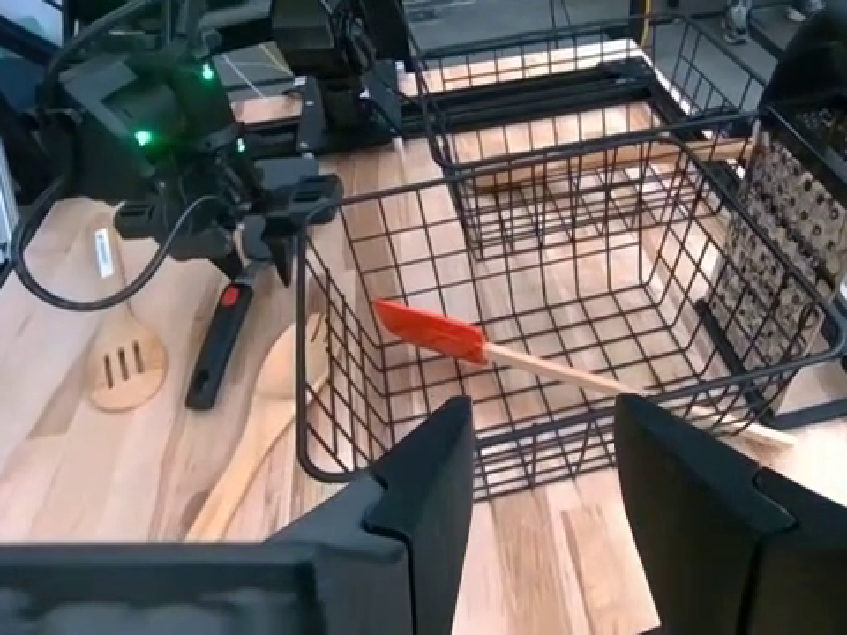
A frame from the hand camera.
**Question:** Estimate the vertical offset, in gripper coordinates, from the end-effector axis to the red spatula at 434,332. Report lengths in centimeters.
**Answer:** 10.5 cm down

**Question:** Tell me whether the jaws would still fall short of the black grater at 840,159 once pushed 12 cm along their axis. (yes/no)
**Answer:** yes

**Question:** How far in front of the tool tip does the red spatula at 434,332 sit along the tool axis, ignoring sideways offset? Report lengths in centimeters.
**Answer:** 29.6 cm

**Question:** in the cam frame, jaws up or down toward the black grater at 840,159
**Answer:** up

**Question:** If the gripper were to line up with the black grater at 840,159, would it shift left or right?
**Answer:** right

